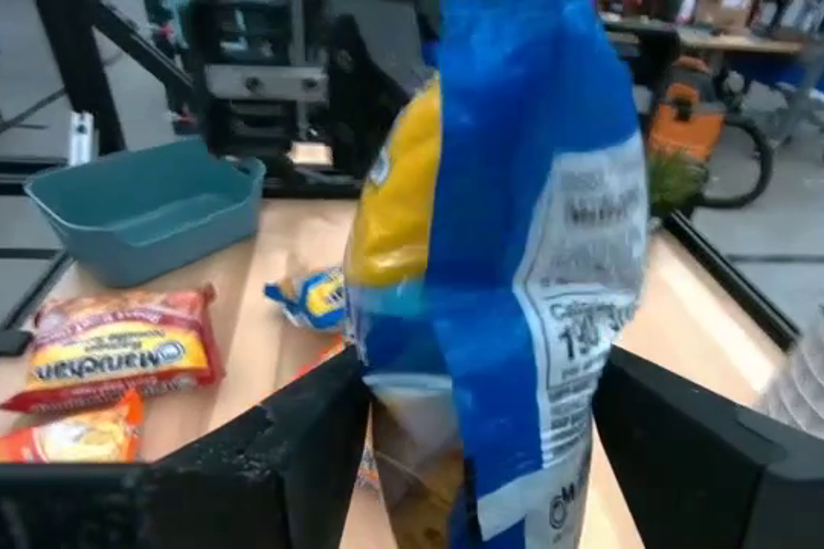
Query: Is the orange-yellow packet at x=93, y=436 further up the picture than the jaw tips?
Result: no
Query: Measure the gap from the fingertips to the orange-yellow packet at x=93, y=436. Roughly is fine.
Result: 32 centimetres
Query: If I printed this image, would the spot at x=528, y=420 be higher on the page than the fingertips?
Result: no
